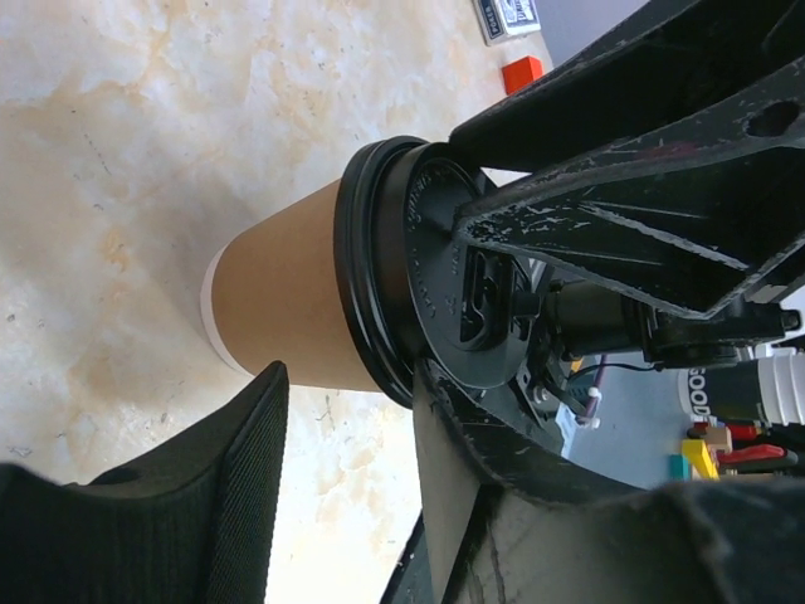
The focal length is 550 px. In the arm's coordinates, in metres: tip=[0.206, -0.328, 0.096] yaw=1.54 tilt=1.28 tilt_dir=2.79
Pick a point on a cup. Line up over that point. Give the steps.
Cup: pixel (292, 290)
Going straight down, the gripper lands at: (349, 372)
Gap right in the picture ≈ -0.008 m
Gap up in the picture ≈ 0.025 m
Picture right, in the arm's axes = (cos(yaw), sin(yaw)) = (cos(1.54), sin(1.54)) = (0.031, 1.000)
Picture up, in the arm's axes = (-sin(yaw), cos(yaw)) = (-1.000, 0.031)
Move = gap right × picture right + gap up × picture up = -0.008 × (0.031, 1.000) + 0.025 × (-1.000, 0.031) = (-0.025, -0.007) m
Target = tip + move = (0.206, -0.328) + (-0.025, -0.007) = (0.181, -0.335) m
Length of the move = √((-0.025)² + (-0.007)²) = 0.026 m
Lined up already (within 0.02 m)? 0.026 ≥ 0.02, so no
